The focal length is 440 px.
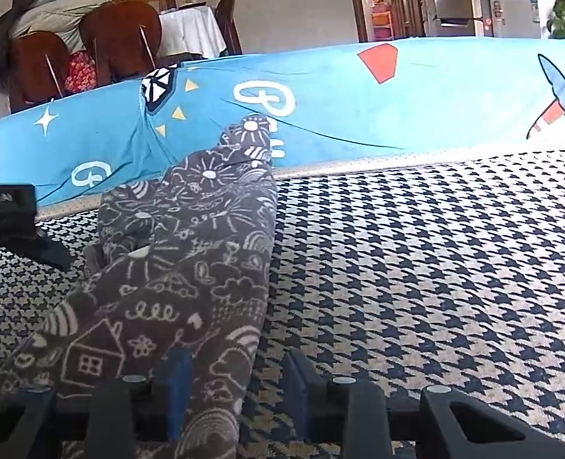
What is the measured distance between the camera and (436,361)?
271 mm

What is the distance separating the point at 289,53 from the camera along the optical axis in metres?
0.597

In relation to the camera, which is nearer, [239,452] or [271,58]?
[239,452]

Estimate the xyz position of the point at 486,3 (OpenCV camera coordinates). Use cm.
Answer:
(109.5, -119.4, 190.8)

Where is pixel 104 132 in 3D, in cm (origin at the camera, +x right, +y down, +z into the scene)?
(-26.6, -15.1, 61.7)

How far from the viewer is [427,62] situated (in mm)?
575

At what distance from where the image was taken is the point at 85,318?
27.5 centimetres

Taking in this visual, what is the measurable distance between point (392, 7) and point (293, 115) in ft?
15.301

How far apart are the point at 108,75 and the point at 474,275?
1770 millimetres

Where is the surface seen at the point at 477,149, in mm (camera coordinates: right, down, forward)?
(281, -117, 579)

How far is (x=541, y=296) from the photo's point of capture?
0.308m

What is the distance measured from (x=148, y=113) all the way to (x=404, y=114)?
1.206 feet

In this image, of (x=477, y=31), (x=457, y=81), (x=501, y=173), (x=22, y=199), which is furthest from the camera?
(x=477, y=31)

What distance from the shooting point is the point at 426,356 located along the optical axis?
27.8 centimetres

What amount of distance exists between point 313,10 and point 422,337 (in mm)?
4110

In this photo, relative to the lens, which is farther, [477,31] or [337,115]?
[477,31]

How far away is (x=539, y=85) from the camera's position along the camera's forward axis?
0.562 m

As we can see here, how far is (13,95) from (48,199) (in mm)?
1404

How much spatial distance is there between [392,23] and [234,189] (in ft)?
15.976

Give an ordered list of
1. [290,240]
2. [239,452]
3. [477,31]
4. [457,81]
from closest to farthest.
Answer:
[239,452], [290,240], [457,81], [477,31]

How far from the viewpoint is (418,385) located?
25.6 centimetres

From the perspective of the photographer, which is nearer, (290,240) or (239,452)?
(239,452)

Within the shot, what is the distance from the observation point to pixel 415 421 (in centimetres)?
8.4
